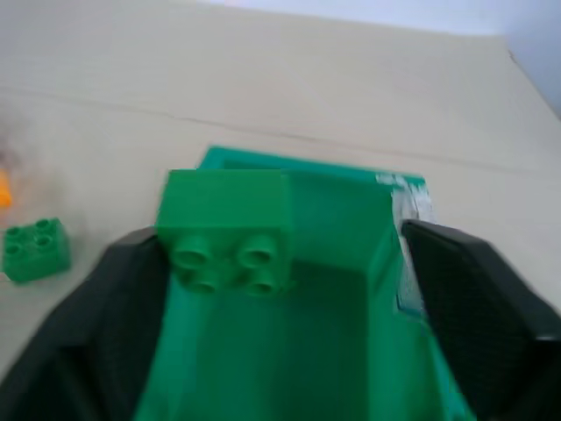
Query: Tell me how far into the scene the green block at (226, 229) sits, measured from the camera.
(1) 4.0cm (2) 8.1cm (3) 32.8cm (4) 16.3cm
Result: (2)
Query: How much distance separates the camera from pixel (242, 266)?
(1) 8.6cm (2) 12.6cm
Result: (1)
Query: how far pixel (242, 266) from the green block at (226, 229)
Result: 1.1cm
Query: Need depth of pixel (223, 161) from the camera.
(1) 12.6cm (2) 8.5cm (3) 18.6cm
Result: (3)
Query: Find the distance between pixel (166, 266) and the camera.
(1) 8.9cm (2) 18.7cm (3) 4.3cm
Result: (1)
